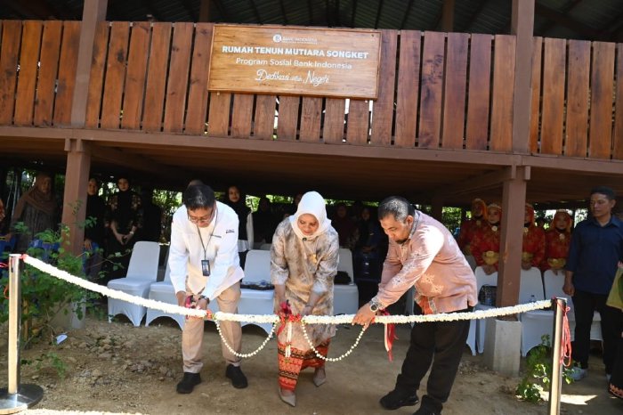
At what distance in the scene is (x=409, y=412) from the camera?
3275mm

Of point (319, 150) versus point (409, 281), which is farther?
point (319, 150)

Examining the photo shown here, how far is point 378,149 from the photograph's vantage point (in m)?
4.40

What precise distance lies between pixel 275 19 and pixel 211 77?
222 inches

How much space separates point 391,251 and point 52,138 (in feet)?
13.0

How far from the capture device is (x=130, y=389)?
346cm

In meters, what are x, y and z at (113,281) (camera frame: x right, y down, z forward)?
(-2.45, 0.92, 5.27)

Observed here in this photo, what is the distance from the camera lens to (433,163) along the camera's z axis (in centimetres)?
464

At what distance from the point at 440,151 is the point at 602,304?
7.19ft

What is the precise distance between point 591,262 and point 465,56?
95.9 inches

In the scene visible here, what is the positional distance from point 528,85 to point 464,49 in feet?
2.48

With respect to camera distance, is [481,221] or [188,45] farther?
[481,221]

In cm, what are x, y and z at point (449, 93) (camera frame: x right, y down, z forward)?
(144, -119, 443)

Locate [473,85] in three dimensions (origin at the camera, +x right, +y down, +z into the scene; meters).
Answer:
(1.68, -1.27, 4.43)

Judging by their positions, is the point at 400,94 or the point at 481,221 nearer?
the point at 400,94

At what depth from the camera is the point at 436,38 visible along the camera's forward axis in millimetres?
4441

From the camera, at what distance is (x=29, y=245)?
552cm

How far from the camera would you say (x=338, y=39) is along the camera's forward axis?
176 inches

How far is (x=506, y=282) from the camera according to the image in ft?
14.6

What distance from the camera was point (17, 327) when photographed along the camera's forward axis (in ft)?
9.36

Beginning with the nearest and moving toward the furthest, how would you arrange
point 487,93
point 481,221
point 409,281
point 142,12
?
point 409,281
point 487,93
point 481,221
point 142,12

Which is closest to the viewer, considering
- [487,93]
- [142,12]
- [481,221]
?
[487,93]

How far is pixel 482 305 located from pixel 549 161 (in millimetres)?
1819
